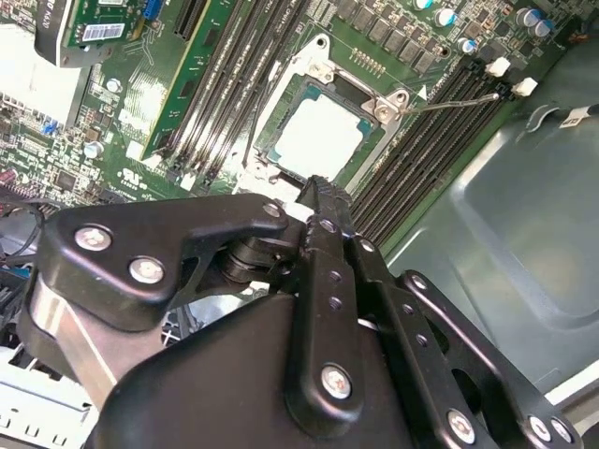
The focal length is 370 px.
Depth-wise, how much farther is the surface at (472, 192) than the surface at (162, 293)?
That's about 161 mm.
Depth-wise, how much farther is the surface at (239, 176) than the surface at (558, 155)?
That's about 64 mm.
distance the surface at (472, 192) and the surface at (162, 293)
Straight line: 211 mm.
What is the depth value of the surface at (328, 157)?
229 mm from the camera.
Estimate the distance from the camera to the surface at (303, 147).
Estimated at 226 mm.
